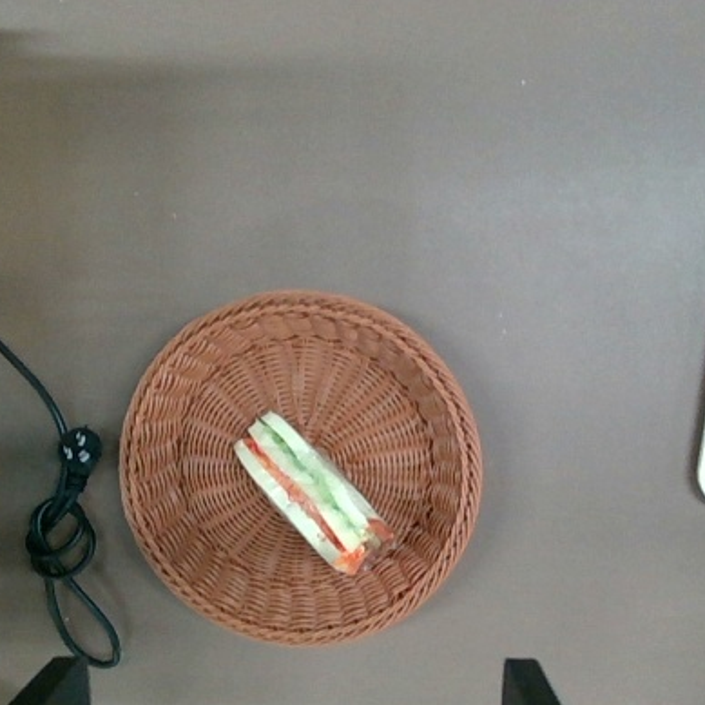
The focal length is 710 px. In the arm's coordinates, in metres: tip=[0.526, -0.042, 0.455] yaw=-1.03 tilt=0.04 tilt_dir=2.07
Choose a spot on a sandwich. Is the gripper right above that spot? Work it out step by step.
Sandwich: pixel (314, 492)
Spot straight below the gripper: (359, 419)
Error right in the picture ~ -0.033 m
Error up in the picture ~ -0.045 m
Picture right, in the arm's axes = (cos(yaw), sin(yaw)) = (cos(-1.03), sin(-1.03)) = (0.515, -0.857)
Picture up, in the arm's axes = (-sin(yaw), cos(yaw)) = (0.857, 0.515)
Move = error right * picture right + error up * picture up = -0.033 * (0.515, -0.857) + (-0.045) * (0.857, 0.515) = (-0.056, 0.005) m
Goal = tip + move = (0.526, -0.042) + (-0.056, 0.005) = (0.470, -0.037) m
Length of the move = sqrt((-0.056)**2 + 0.005**2) = 0.056 m
Lined up (within 0.02 m)? 0.056 >= 0.02, so no
